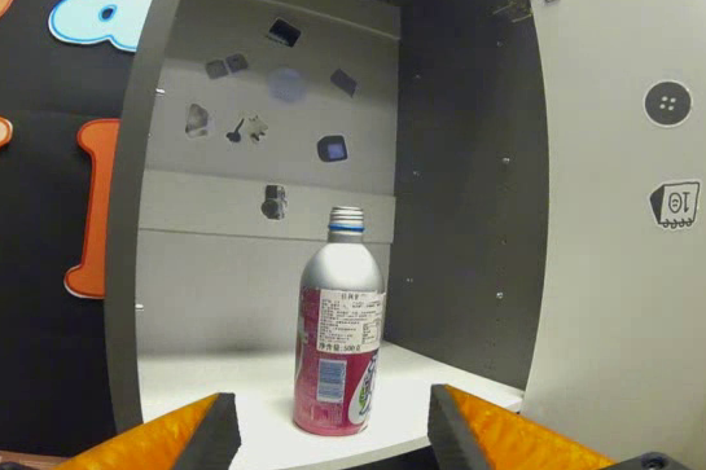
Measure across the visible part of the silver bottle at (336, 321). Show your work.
True size ≈ 6.1 cm
Edge pixels: (299, 319), (383, 325)
Apparent size = √((383 - 299)² + (325 - 319)²) = 84 px
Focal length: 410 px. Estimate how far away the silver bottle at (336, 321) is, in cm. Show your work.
Depth = focal length × true size / apparent size = 410 × 6.1 / 84 = 29.8 cm
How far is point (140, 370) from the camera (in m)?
0.383
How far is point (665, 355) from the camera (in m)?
0.224
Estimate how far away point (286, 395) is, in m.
0.362
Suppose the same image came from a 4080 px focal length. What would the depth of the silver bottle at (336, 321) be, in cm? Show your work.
Depth = focal length × true size / apparent size = 4080 × 6.1 / 84 = 296.3 cm
